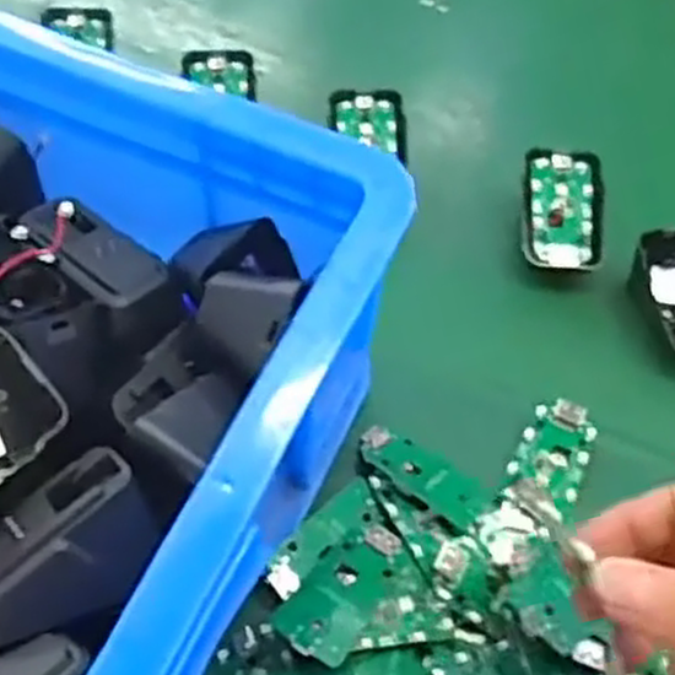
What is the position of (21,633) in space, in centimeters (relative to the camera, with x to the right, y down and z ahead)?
(-9.9, 9.2, 30.9)

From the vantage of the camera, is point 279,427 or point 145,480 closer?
point 279,427

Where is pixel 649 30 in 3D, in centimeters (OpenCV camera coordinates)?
(23.4, -23.1, 72.6)

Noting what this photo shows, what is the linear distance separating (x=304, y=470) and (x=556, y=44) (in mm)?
501

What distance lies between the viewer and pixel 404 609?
0.40 meters

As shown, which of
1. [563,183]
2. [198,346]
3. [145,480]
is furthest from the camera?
[563,183]

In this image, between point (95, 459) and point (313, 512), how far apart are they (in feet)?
0.42

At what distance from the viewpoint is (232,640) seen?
40.5cm

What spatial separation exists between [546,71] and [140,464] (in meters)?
0.59

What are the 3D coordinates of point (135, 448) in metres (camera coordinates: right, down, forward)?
(-0.070, 0.038, 0.341)

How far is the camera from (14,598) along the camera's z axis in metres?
0.31

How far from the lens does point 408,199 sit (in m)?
0.35

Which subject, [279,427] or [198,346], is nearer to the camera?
[279,427]

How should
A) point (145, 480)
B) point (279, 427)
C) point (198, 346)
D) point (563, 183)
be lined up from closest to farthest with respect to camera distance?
point (279, 427), point (145, 480), point (198, 346), point (563, 183)

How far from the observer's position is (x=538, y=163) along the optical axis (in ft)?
1.75

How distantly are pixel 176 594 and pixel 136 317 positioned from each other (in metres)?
0.14

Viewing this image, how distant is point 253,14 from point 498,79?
0.794 ft

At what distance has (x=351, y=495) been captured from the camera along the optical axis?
44.1cm

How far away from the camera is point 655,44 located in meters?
0.73

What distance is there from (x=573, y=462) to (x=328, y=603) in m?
0.14

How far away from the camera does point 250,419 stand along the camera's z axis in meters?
0.31

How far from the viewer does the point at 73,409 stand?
0.35 metres
